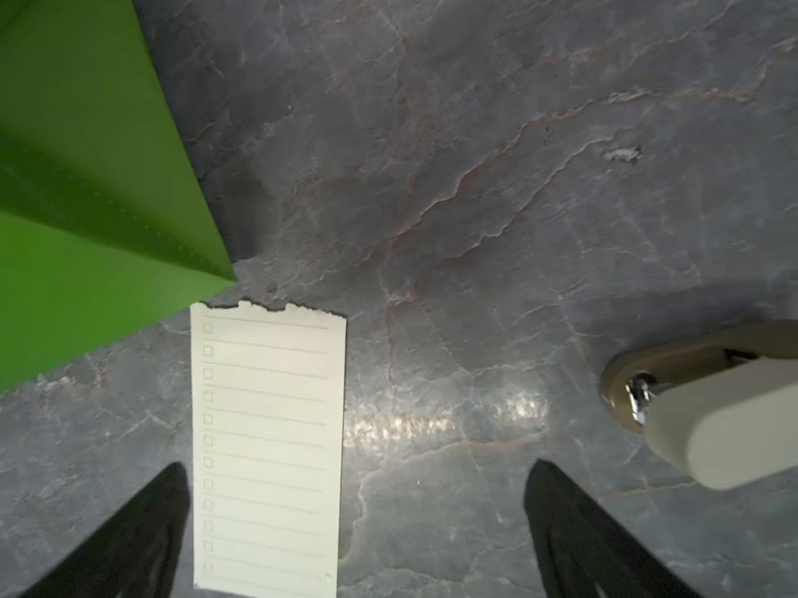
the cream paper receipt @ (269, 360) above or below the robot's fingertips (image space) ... above
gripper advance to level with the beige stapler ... 0.7 inches
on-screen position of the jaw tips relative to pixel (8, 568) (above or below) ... above
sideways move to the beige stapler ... 4.3 inches right
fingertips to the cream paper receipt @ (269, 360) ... 3.2 inches
